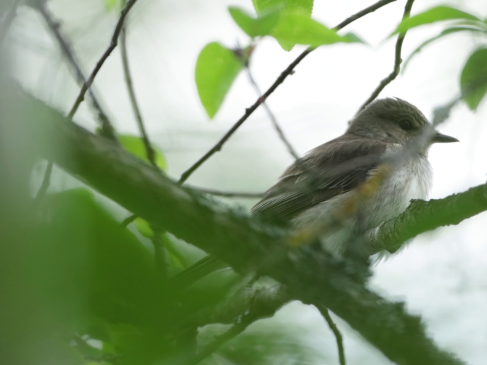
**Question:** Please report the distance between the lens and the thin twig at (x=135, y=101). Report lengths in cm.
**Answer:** It's about 33.8cm away.

